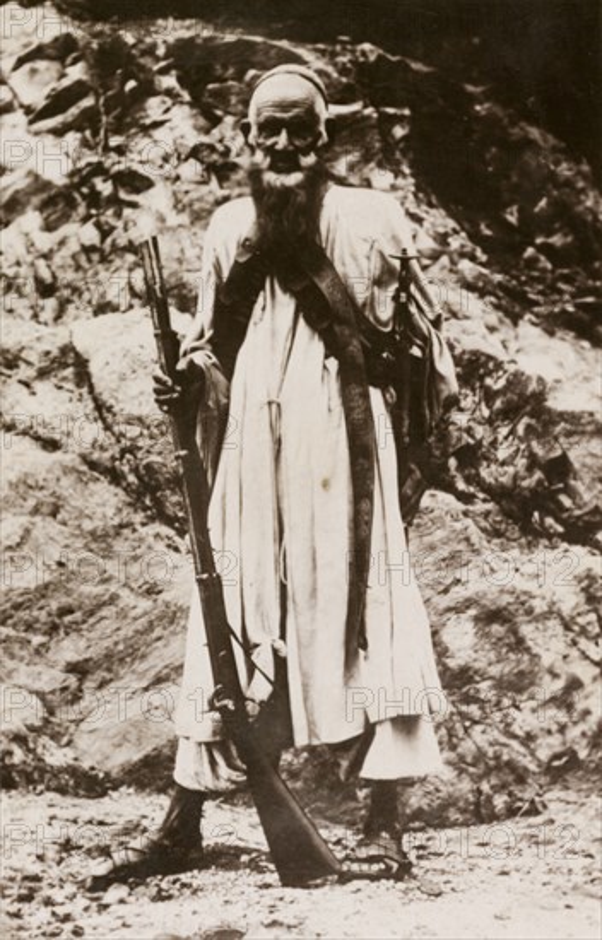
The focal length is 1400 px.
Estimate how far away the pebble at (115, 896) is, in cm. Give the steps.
Opposite edges: (101, 896), (129, 896)
Actual span ≈ 8.5 cm
Apparent span = 129 − 101 = 28 px
Distance = focal length × actual span / apparent span = 1400 × 8.5 / 28 = 425.0 cm
